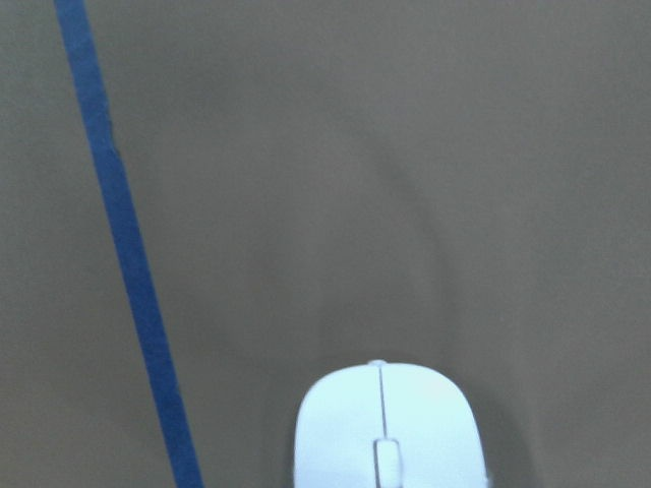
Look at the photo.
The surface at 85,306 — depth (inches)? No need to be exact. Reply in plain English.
The range from the camera to the surface at 85,306 is 7 inches.
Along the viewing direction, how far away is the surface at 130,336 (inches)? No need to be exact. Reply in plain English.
Measured from the camera, the surface at 130,336 is 7 inches away.
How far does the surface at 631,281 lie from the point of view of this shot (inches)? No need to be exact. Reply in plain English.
The depth of the surface at 631,281 is 6 inches.
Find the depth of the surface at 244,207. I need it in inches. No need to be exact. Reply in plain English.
From the lens, the surface at 244,207 is about 6 inches away.
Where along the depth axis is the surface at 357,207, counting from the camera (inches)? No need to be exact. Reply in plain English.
The surface at 357,207 is at a depth of 6 inches.
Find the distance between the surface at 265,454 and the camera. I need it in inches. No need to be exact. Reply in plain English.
The distance between the lens and the surface at 265,454 is 7 inches.
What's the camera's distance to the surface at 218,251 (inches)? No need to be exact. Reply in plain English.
From where the picture was taken, the surface at 218,251 is about 6 inches away.
